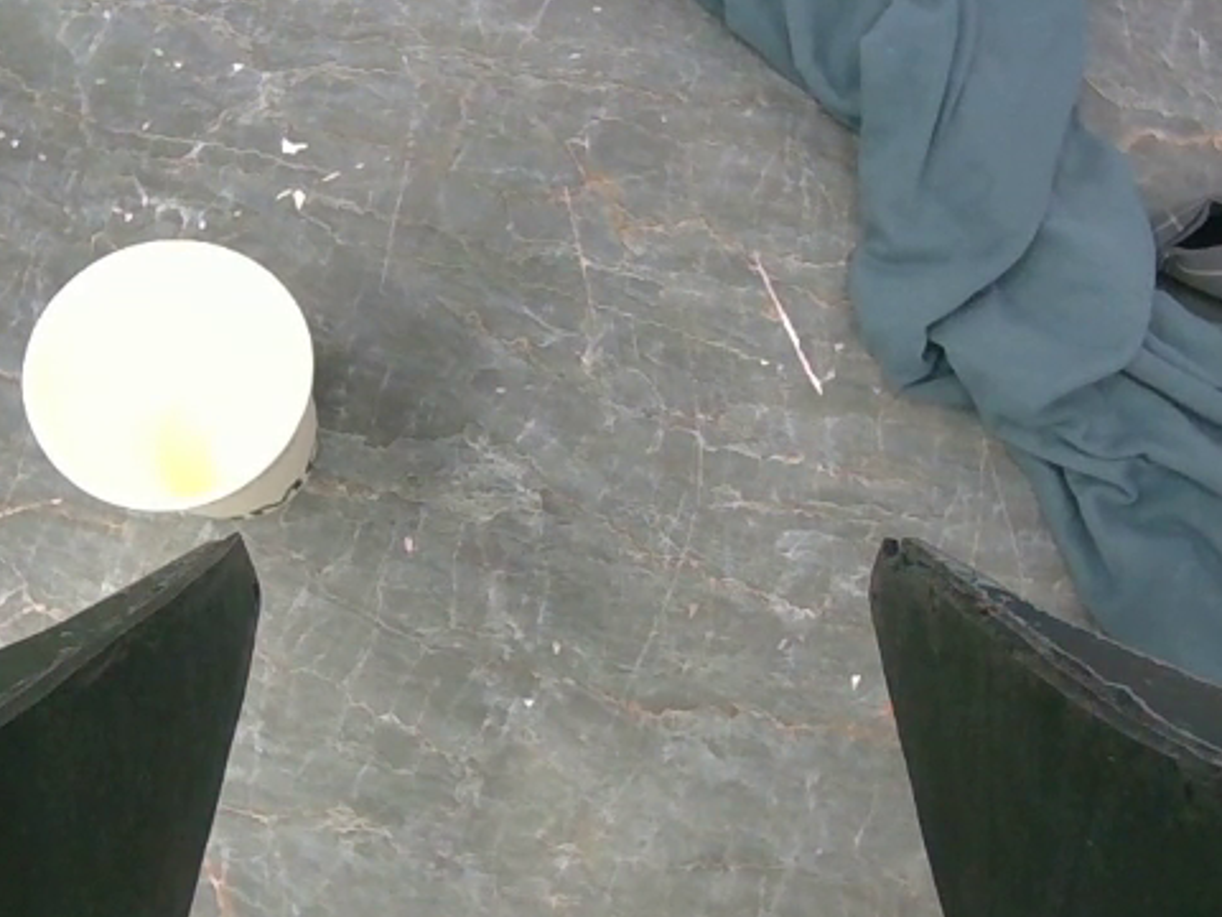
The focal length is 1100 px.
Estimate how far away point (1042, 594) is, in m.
0.464
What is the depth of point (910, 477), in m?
0.472
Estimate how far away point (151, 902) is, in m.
0.112
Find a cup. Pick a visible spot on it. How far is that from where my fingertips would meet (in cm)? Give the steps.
Where the fingertips would meet: at (560, 563), depth: about 15.0 cm
Cup: at (169, 357), depth: about 34.7 cm
Ahead = object depth - fingertip depth = 34.7 - 15.0 = 19.7 cm
Right of the fingertips: about -12.6 cm
Down from the fingertips: about -4.2 cm
Distance = sqrt(ahead^2 + right^2 + down^2) = sqrt(19.7^2 + (-12.6)^2 + (-4.2)^2) = 23.8 cm
